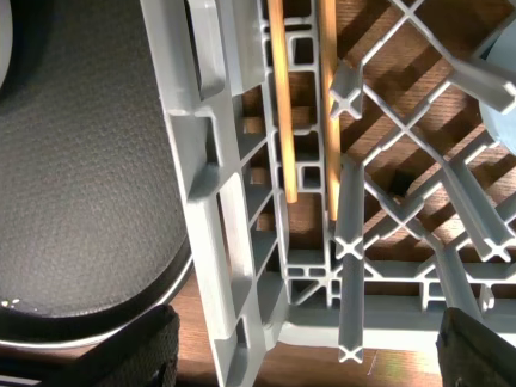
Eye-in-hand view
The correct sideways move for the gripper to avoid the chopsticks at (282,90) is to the right.
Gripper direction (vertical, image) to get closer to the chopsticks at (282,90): up.
